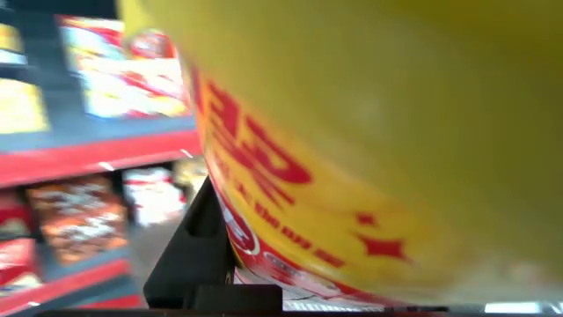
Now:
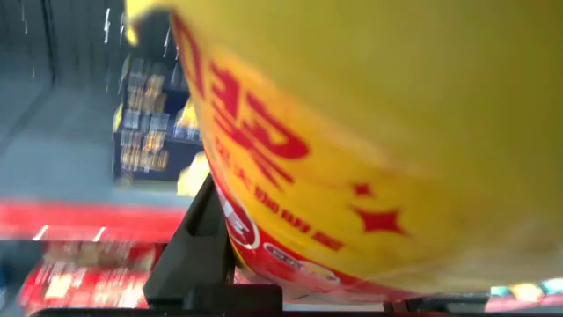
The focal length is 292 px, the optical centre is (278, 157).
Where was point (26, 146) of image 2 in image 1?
out of view
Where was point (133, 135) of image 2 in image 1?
out of view
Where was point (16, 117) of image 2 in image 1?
out of view
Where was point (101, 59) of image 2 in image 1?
out of view
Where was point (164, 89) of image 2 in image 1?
out of view
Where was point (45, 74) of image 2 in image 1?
out of view
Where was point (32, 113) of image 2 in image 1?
out of view
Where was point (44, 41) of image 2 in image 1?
out of view
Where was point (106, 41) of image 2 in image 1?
out of view
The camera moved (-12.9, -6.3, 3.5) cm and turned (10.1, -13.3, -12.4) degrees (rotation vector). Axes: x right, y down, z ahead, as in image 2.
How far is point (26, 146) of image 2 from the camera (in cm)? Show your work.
In image 1: out of view, so can't triangulate
Depth by eye ≈ 40.1 cm
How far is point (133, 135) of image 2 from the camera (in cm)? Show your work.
In image 1: out of view, so can't triangulate
Depth by eye ≈ 35.5 cm
